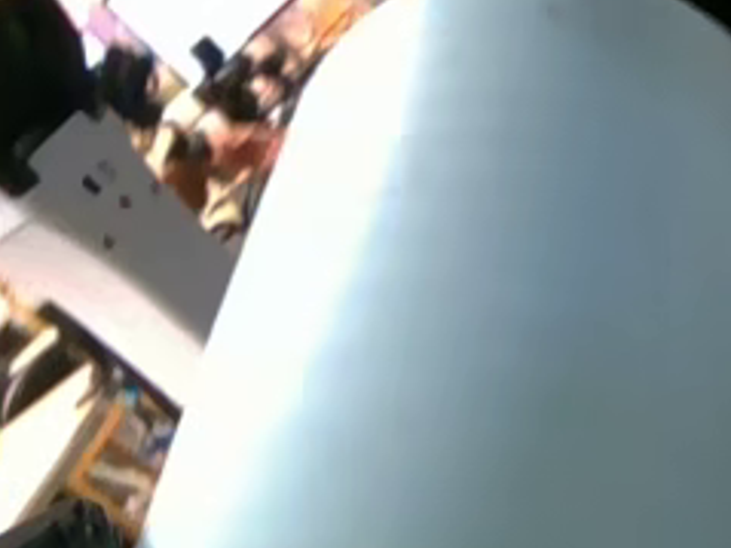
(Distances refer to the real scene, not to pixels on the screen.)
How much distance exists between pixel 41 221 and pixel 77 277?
0.030 metres

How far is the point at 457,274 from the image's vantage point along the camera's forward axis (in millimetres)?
87

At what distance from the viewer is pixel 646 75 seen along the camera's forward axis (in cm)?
10.2

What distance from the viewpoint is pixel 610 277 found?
8.6 cm

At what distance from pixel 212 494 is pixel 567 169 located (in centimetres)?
4.2

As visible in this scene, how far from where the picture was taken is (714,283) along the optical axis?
0.090 meters

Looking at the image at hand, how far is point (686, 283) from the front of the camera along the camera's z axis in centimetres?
8.8

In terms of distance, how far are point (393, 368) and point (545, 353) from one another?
1.2cm

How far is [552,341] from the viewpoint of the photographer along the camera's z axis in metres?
0.082

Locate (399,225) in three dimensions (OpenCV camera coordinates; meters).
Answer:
(0.003, -0.005, 0.093)

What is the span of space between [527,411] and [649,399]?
0.011m

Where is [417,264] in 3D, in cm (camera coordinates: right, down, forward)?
(0.5, -0.1, 8.9)

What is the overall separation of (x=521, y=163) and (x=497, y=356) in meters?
0.023

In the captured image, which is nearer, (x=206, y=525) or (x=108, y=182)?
(x=206, y=525)

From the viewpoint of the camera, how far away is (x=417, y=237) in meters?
0.091

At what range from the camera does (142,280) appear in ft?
1.395

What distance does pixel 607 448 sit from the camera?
0.076 meters

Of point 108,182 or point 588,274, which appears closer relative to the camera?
point 588,274

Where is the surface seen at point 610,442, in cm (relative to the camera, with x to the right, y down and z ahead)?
(1.9, 1.3, 7.6)

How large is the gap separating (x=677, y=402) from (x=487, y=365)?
17 mm
